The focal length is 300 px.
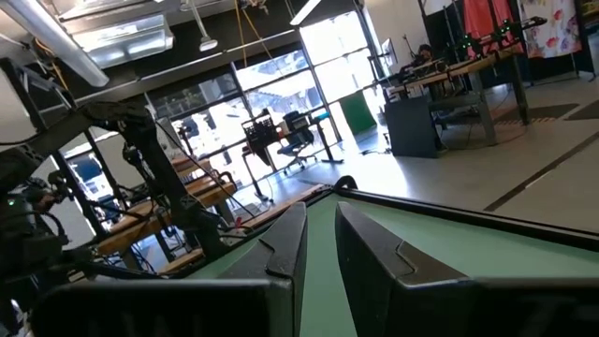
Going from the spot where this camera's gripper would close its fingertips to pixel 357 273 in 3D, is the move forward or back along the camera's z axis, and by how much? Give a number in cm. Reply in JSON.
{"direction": "back", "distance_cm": 2.8}

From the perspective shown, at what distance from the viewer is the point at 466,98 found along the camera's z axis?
8.342 ft

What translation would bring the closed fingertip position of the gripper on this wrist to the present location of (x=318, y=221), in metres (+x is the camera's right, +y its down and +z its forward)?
(0.038, 0.113, 0.623)

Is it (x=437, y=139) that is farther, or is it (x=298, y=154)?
(x=298, y=154)

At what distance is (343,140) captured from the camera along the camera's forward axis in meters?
4.014

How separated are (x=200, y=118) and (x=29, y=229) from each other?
3539mm

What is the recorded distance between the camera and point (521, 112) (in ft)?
9.008

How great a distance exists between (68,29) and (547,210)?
3923 millimetres

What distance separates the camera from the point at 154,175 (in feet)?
2.279

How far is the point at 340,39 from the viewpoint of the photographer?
4020mm

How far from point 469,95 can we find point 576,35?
5.083 feet

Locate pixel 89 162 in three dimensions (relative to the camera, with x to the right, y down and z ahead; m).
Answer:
(-2.193, -0.047, 3.150)

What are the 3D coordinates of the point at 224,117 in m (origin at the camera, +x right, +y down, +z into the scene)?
(-0.959, -0.637, 3.908)

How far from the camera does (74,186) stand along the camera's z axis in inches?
64.13

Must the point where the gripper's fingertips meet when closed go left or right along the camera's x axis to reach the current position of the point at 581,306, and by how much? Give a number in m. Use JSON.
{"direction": "right", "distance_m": 0.022}

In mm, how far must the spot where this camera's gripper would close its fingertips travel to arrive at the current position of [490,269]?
373

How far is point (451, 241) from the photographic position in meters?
0.464

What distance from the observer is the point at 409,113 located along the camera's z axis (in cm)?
300.3

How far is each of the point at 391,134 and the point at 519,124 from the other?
118.4 cm

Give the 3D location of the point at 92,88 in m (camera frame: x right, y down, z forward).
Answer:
(-2.400, -0.912, 3.491)

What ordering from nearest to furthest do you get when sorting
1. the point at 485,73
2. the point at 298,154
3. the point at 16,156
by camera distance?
the point at 16,156
the point at 485,73
the point at 298,154

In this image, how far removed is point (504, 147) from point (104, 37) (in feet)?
12.860

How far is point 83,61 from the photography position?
2848 millimetres

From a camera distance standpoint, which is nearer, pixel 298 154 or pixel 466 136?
pixel 466 136

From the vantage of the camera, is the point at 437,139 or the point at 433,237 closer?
the point at 433,237

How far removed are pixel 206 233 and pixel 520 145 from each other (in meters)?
2.640

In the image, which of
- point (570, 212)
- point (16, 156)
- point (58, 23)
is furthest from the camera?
point (58, 23)
